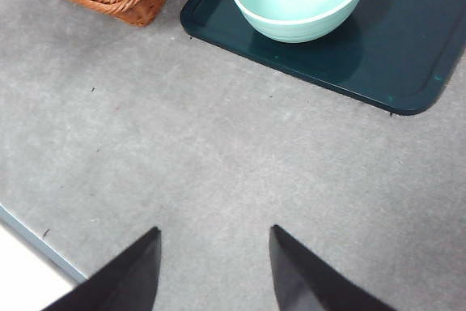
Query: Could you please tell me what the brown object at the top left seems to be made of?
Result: It seems to be made of woven wicker or a similar material.
Query: How far should you strafe to line up with the tray at (401, 55) (inches)?
Result: Something like 6.5 inches to the right.
Query: Going 4 inches along the direction the fingers point: short of the tray at (401, 55) still? Return a boolean.
Result: True
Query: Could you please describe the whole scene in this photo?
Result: The photo looks down on a speckled grey surface with a pale mint-green bowl resting on a dark tray near the top. Part of a brown basket is visible at the upper left. Two dark gripper fingers reach in from the bottom edge, and they are not holding anything.
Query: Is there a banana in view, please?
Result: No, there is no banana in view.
